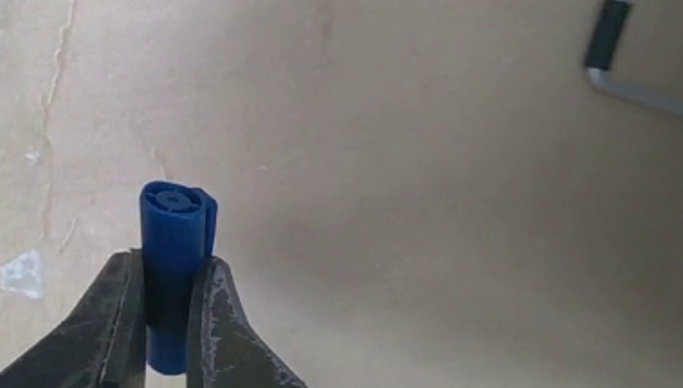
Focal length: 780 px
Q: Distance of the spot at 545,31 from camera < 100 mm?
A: no
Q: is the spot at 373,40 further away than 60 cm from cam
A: no
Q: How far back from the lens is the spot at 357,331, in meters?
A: approximately 0.307 m
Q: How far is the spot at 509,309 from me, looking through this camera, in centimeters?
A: approximately 33.1 cm
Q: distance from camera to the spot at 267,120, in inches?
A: approximately 10.6 in
